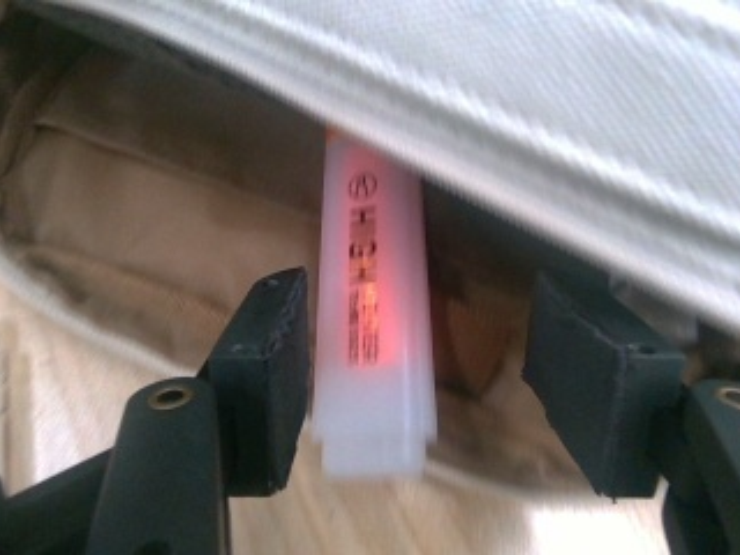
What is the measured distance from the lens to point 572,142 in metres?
0.06

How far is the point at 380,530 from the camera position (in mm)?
116

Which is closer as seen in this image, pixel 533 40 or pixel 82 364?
pixel 533 40

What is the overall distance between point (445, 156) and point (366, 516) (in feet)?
0.29

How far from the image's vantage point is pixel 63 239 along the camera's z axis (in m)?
0.13

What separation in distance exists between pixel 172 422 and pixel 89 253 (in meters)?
0.09

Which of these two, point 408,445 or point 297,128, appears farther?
point 297,128

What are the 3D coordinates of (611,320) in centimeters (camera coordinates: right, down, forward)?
(3.7, 0.7, 7.7)

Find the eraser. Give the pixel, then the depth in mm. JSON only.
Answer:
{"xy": [371, 313], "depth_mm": 90}

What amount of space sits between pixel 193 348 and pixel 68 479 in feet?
0.21

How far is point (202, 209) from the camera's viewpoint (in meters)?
0.14

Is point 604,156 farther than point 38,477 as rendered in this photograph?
No

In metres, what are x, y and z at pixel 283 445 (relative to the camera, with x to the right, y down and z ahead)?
(-0.013, 0.025, 0.077)

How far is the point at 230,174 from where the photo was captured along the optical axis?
0.15m

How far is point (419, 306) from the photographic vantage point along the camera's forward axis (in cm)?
9.1

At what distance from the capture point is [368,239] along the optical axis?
9.5 cm

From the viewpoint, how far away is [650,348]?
2.73 inches

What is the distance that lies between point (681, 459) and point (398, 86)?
0.207 feet
